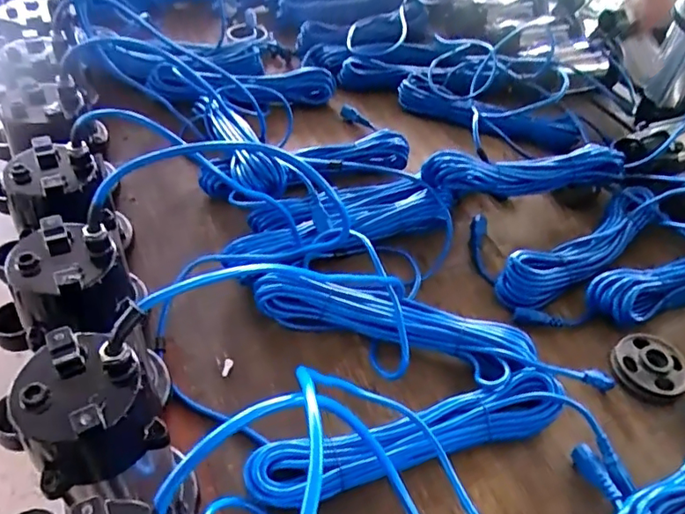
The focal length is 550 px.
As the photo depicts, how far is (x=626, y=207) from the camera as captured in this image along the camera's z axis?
2.934 ft

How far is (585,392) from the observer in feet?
2.173

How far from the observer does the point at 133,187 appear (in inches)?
33.91

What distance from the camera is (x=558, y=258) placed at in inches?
31.06

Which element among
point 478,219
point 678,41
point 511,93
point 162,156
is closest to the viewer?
point 162,156

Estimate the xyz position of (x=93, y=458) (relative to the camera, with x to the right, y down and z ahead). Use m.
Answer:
(-0.177, 0.144, 0.392)

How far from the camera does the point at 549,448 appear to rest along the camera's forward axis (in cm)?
63.2

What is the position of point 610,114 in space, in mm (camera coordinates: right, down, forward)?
(579, -307, 1188)

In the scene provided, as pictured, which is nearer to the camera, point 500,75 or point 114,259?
point 114,259

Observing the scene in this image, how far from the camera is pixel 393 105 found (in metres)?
1.146

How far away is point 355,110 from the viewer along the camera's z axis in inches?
42.84

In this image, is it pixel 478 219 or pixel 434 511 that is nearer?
pixel 434 511

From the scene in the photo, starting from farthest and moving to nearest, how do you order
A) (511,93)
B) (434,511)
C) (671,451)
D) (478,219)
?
(511,93), (478,219), (671,451), (434,511)

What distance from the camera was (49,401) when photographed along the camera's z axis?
36.9 centimetres

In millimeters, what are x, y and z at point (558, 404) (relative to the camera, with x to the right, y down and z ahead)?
(241, 165, 614)

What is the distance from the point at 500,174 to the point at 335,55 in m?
0.545

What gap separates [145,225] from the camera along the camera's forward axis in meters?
0.887

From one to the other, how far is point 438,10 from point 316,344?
1117 millimetres

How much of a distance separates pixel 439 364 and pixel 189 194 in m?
0.476

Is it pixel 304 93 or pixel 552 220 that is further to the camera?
pixel 304 93

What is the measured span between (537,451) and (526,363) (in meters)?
0.099

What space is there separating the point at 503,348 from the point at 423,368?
10.7 centimetres

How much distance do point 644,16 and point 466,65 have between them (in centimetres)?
99.1
